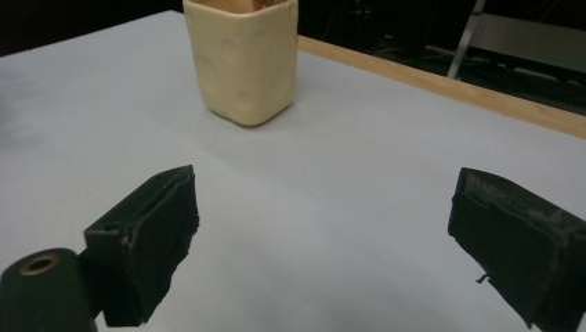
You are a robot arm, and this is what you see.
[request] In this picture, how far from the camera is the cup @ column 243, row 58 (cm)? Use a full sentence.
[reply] From where the picture was taken, the cup @ column 243, row 58 is about 25.1 cm away.
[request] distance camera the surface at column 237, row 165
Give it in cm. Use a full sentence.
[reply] From where the picture was taken, the surface at column 237, row 165 is about 26.8 cm away.
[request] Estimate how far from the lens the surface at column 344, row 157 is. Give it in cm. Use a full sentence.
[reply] The range from the camera to the surface at column 344, row 157 is 27.8 cm.
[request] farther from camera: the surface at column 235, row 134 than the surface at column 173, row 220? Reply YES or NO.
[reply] YES
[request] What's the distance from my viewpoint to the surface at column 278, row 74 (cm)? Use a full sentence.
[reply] Along the camera's viewing axis, the surface at column 278, row 74 is 28.6 cm out.
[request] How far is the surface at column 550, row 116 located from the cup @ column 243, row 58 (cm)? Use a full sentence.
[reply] The estimated distance from the cup @ column 243, row 58 to the surface at column 550, row 116 is 35.8 cm.
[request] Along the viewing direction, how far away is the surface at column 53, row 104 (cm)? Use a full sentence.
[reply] The estimated depth of the surface at column 53, row 104 from the camera is 33.8 cm.
